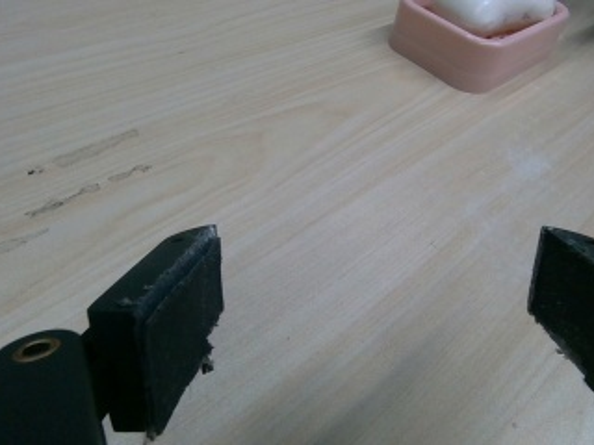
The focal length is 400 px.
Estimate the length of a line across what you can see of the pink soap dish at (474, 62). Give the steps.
Actual size ≈ 12.6 cm
Edge pixels: (390, 45), (552, 47)
Size in pixels = √((552 − 390)² + (47 − 45)²) = 162 px
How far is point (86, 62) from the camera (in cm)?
23.4
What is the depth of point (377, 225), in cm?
19.0
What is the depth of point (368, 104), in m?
0.247
